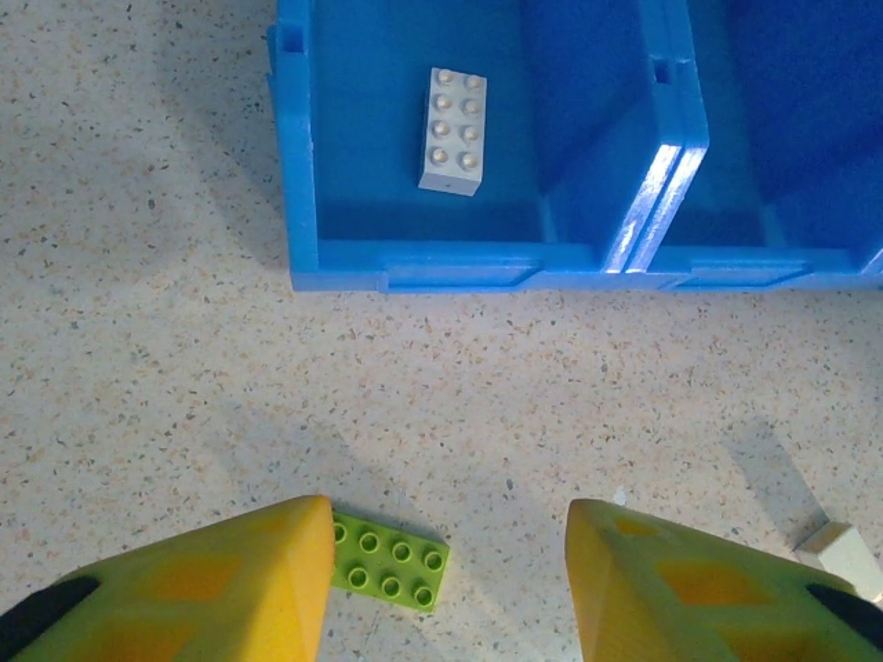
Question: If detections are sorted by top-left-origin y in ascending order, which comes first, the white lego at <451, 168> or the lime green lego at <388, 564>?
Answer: The white lego

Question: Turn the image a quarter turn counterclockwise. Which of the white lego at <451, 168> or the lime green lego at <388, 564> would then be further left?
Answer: The white lego

